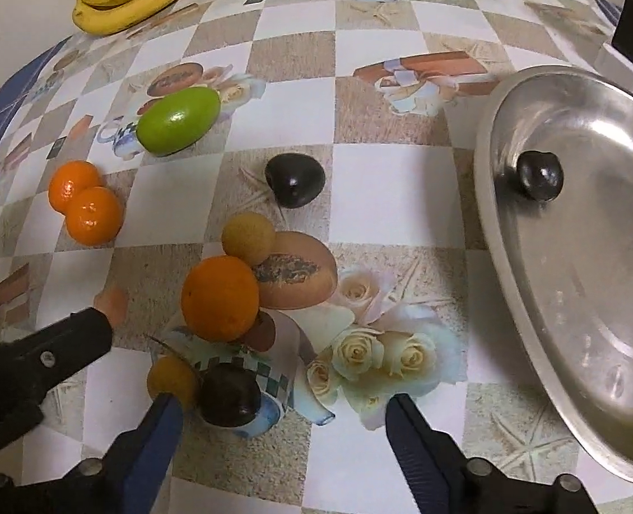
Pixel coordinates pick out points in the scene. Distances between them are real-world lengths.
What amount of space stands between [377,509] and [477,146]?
15.9 centimetres

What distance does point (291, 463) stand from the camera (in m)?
0.126

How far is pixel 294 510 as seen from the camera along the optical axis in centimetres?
11.7

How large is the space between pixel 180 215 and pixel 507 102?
188mm

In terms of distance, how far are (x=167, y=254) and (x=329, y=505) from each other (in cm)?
15.0

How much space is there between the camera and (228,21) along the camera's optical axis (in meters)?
0.260

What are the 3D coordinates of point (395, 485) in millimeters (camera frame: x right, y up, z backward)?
(35, -92, -116)

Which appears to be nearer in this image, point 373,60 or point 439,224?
point 439,224

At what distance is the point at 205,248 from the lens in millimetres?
172

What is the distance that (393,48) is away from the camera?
209 millimetres

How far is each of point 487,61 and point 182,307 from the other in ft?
0.826

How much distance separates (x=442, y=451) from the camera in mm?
73

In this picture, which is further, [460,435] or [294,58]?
[294,58]

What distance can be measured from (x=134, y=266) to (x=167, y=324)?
4.4cm

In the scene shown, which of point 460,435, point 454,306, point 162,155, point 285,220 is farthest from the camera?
point 162,155

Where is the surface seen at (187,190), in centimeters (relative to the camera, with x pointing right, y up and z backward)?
(-7.4, 4.1, -18.9)

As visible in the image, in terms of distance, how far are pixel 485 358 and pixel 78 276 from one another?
9.23 inches

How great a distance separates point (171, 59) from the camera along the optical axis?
25.3 centimetres

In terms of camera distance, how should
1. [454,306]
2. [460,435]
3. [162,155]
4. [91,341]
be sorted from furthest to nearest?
[162,155], [454,306], [460,435], [91,341]

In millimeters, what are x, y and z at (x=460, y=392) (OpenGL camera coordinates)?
(62, -54, -128)

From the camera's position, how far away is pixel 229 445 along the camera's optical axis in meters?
0.132

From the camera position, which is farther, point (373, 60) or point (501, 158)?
point (373, 60)

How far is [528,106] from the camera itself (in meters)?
0.155
